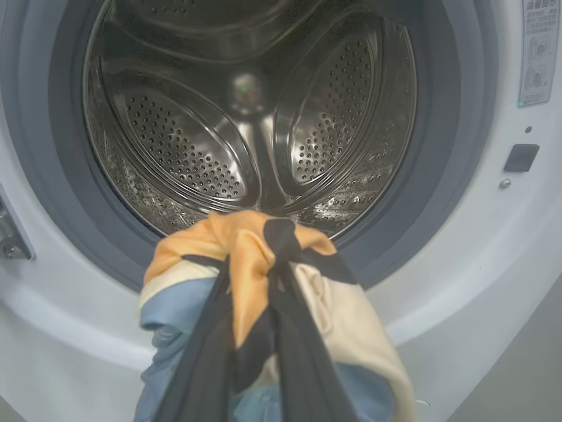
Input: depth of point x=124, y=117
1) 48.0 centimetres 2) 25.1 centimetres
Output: 1
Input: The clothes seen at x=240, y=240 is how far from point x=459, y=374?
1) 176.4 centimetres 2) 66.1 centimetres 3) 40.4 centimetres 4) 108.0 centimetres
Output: 3
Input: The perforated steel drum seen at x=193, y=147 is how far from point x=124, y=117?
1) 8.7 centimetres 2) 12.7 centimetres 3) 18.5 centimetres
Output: 2
